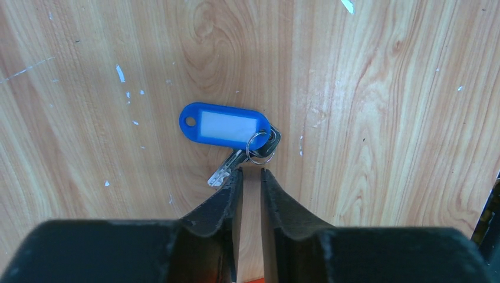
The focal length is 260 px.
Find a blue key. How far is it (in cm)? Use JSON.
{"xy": [216, 125], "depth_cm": 13.2}
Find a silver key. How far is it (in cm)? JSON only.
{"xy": [238, 157], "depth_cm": 14.5}
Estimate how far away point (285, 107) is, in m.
0.135
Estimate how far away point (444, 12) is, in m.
0.115
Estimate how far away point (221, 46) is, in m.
0.123
